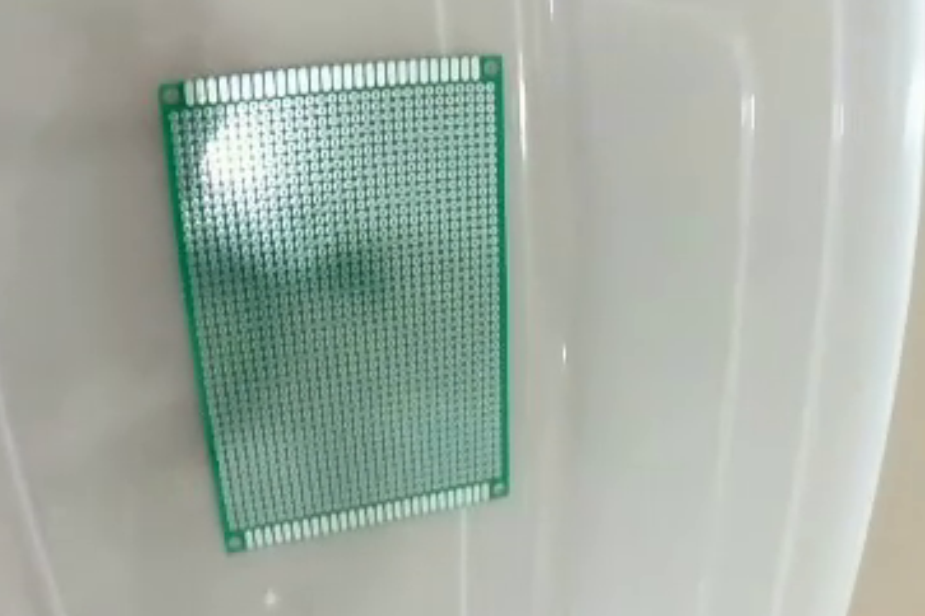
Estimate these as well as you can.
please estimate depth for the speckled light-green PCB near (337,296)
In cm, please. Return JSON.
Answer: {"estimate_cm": 22.6}
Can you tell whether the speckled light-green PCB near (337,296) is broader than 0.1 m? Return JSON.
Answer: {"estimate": false}
